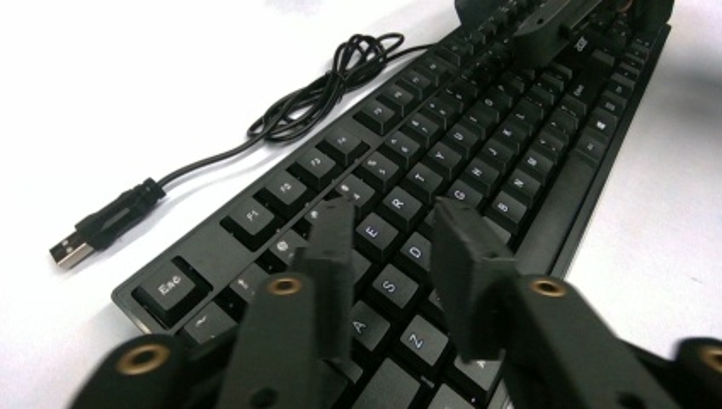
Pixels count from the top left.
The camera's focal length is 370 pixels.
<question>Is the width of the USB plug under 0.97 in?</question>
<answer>yes</answer>
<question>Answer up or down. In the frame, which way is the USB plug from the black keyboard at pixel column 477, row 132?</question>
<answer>down</answer>
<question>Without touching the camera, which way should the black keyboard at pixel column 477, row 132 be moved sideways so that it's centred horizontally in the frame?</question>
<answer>left</answer>
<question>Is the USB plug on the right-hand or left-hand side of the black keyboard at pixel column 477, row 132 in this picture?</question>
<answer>left</answer>
